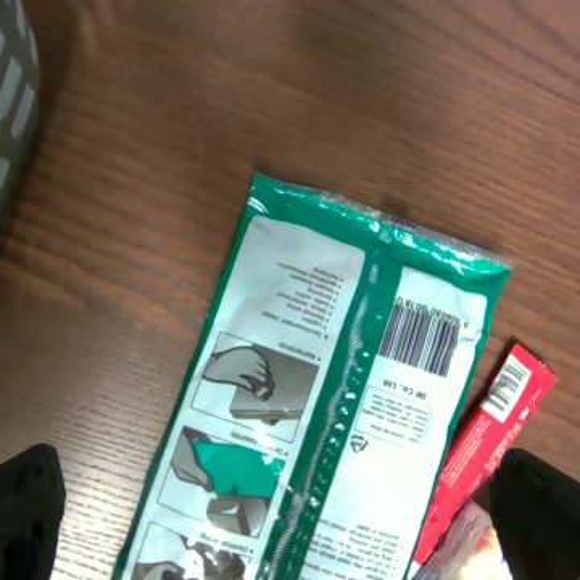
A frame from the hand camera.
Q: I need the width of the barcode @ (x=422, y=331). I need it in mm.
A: around 37 mm
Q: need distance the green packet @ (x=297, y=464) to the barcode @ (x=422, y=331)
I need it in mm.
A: around 89 mm
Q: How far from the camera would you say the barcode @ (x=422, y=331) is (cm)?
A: around 25.9 cm
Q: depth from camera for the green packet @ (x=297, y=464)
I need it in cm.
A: around 24.8 cm
